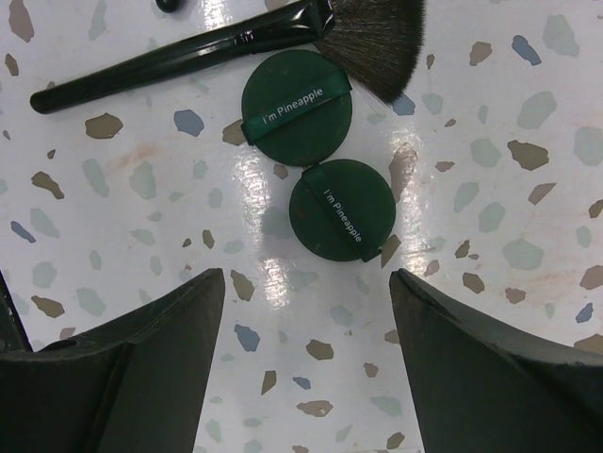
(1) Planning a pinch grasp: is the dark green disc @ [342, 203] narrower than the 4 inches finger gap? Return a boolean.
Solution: True
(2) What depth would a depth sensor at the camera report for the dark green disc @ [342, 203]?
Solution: Approximately 7 inches.
